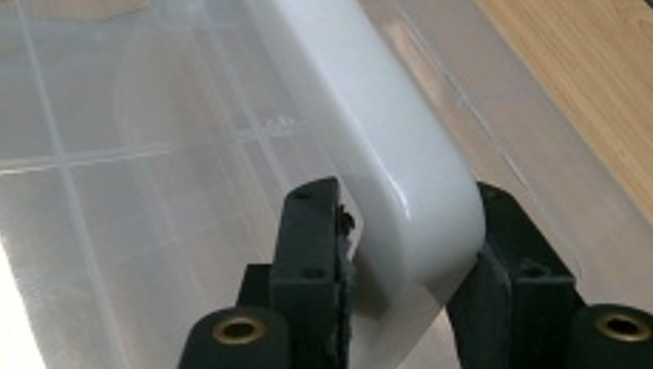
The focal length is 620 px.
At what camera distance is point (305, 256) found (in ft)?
0.26

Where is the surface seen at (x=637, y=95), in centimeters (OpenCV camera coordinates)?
(20.5, -5.9, 39.9)

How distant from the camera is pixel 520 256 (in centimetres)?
8.0

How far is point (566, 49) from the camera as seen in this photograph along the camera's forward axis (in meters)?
0.42

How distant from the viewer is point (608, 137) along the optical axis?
1.255ft

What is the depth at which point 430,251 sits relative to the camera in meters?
0.09

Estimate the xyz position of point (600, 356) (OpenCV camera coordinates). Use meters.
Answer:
(0.029, 0.018, 0.065)

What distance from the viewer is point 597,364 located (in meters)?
0.06

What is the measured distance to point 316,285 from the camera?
75 millimetres

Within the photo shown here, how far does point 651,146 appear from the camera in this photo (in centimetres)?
37.9

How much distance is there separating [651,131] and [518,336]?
36.4cm

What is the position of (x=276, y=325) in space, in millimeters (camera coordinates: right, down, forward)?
(-6, 16, 71)

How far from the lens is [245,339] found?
2.72 inches
